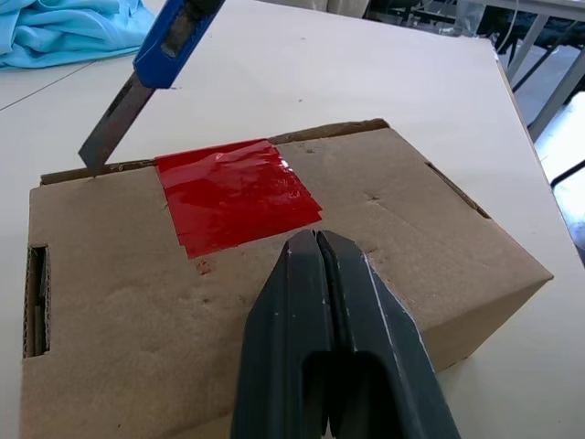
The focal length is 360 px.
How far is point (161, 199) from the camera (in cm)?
12.0
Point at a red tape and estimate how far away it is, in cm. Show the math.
Pixel: (234, 194)
Edges: (170, 209), (294, 173)
Apparent span = √((294 − 170)² + (209 − 173)²) = 129 px
True span ≈ 4.6 cm
Depth = focal length × true span / apparent span = 360 × 4.6 / 129 = 12.8 cm
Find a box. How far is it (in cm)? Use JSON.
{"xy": [134, 325], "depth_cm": 8.8}
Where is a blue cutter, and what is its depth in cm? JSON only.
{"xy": [184, 20], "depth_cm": 11.0}
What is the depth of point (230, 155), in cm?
14.0
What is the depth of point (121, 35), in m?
0.34
